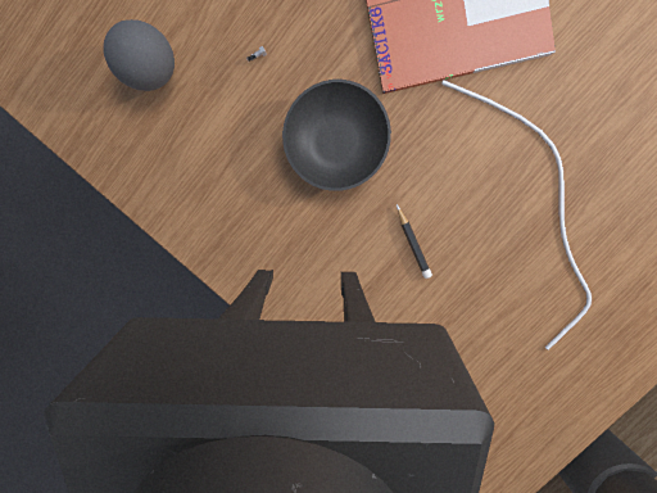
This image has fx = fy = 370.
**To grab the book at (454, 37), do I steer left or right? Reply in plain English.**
Aligning the TCP with the book at (454, 37) requires a shift to the right.

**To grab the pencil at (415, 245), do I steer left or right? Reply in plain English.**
Aligning the TCP with the pencil at (415, 245) requires a shift to the right.

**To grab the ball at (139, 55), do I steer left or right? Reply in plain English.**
Aligning the TCP with the ball at (139, 55) requires a shift to the left.

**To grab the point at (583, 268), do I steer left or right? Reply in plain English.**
Aligning the TCP with the point at (583, 268) requires a shift to the right.

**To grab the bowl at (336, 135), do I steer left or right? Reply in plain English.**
Aligning the TCP with the bowl at (336, 135) requires a shift to the right.

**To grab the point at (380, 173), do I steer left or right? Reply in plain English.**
Aligning the TCP with the point at (380, 173) requires a shift to the right.

